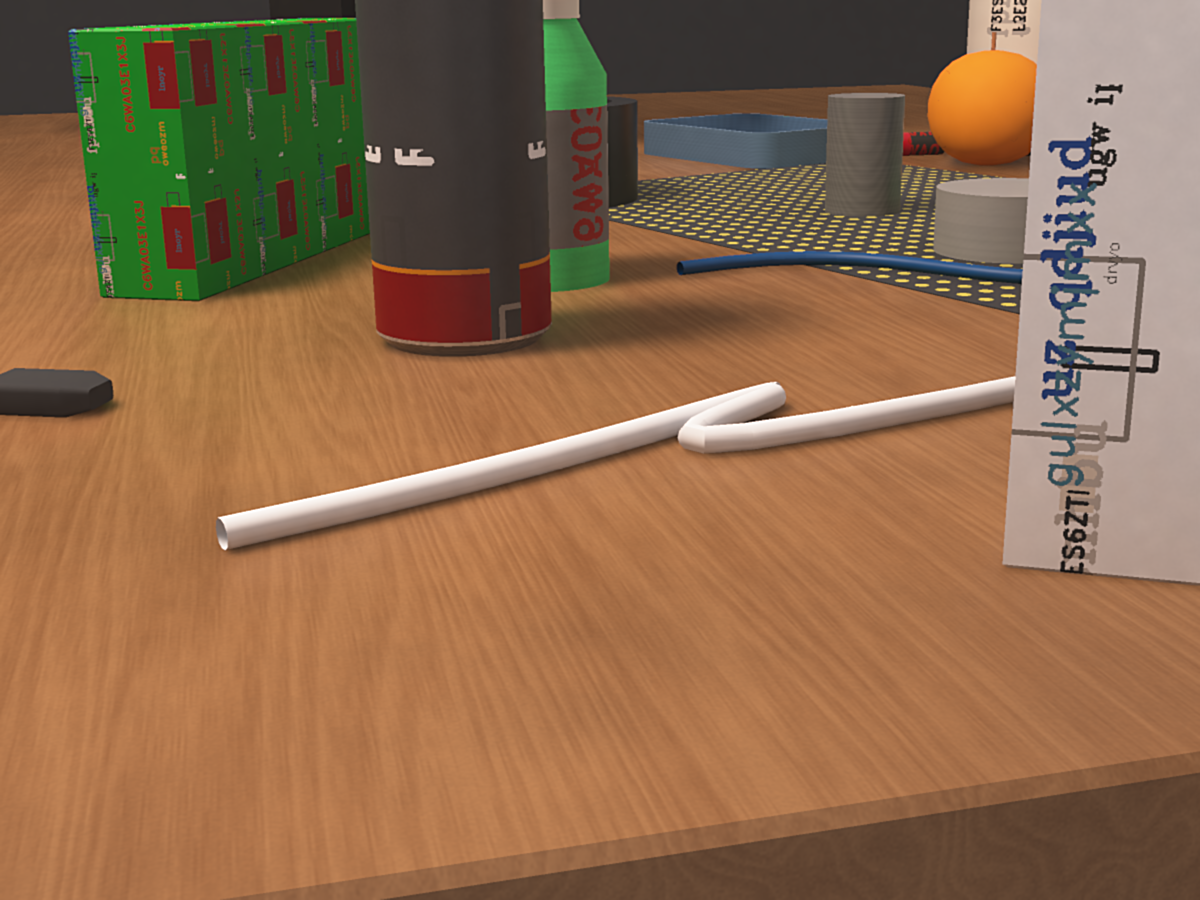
How far is point <823, 55> from where the picture was taken?

328.8 cm

Which is nearer to the camera, would you say: point <452, 31> or the tray at <739, 142>?

point <452, 31>

Estimate how far from the lens the cylinder at <864, 154> is.

66.0 cm

